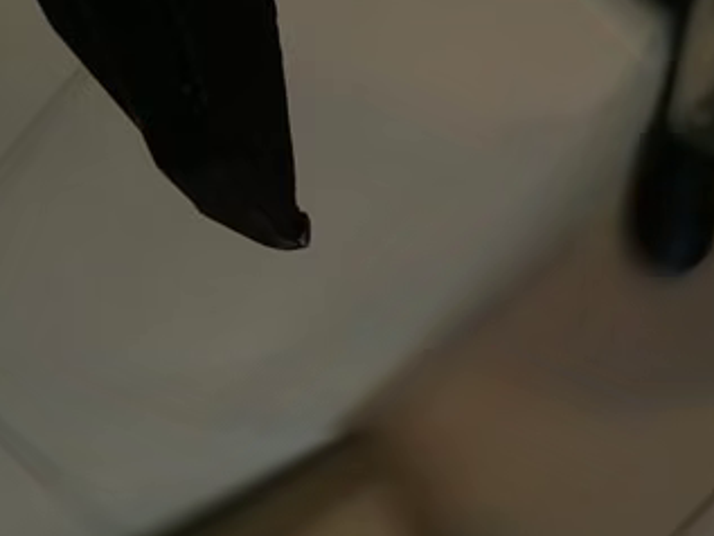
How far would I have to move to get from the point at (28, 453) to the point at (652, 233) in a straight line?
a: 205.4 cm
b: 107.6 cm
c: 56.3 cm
c
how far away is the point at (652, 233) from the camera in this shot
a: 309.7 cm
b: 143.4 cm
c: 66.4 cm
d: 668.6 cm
c
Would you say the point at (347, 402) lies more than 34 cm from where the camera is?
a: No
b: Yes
b
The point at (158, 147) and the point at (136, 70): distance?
1.2 cm
